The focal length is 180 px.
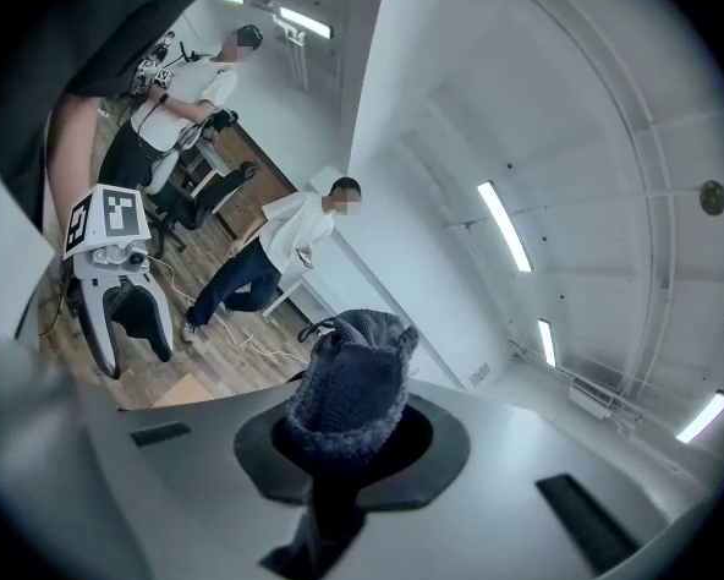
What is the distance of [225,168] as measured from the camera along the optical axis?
2281mm

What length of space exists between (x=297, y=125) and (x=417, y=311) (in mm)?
3854

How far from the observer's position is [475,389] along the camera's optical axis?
386.5cm

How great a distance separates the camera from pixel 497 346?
3.695m

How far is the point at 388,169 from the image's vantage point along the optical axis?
2733 mm

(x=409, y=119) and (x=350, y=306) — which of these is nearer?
(x=409, y=119)

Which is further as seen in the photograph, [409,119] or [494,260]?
[494,260]

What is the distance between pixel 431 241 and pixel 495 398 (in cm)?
394.6

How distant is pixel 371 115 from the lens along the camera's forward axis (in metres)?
1.355

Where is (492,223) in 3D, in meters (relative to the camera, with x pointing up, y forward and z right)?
(0.984, 2.364, 1.972)

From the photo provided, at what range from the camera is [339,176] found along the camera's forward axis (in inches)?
99.26

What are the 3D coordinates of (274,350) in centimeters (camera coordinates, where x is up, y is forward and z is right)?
(-68.4, 190.5, -97.0)

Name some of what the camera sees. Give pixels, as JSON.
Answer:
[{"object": "cloth", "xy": [349, 382]}]

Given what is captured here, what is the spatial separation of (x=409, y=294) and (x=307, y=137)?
3.174 metres

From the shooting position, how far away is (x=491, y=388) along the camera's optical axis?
12.424 ft

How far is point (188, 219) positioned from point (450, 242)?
368.6 centimetres

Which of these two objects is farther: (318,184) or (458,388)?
(458,388)

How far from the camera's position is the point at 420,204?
292.6 centimetres
